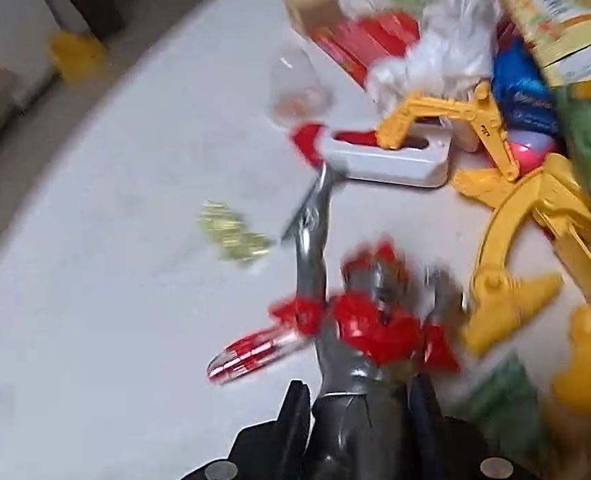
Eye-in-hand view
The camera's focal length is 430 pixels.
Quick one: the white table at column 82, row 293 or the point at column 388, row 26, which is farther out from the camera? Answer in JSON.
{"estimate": "point at column 388, row 26"}
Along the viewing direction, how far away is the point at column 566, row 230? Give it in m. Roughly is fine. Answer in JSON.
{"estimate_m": 0.16}
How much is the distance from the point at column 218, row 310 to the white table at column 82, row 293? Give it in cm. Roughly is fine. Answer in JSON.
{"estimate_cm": 10}
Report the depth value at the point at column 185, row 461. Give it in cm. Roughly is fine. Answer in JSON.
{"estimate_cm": 16}
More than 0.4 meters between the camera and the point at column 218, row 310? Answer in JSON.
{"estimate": false}
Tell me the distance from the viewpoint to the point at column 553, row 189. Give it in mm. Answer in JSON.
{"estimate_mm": 163}
